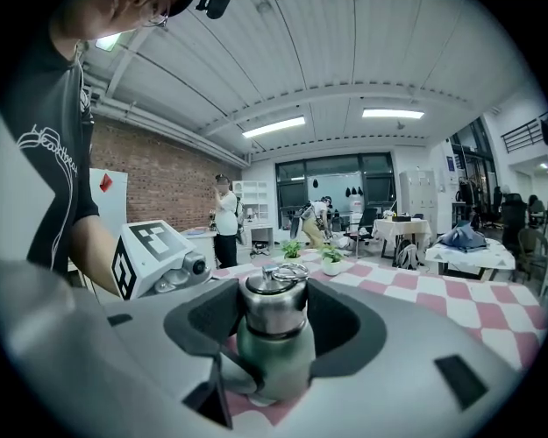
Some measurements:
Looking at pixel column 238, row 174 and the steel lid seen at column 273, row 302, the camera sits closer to the steel lid seen at column 273, row 302.
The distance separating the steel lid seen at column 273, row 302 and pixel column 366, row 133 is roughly 4.02 m.
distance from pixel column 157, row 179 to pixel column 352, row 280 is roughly 2.75 m
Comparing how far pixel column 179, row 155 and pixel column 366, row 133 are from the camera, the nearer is pixel column 179, row 155.
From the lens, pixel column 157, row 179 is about 1.76 m away.
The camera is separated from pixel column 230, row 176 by 3.62 m.
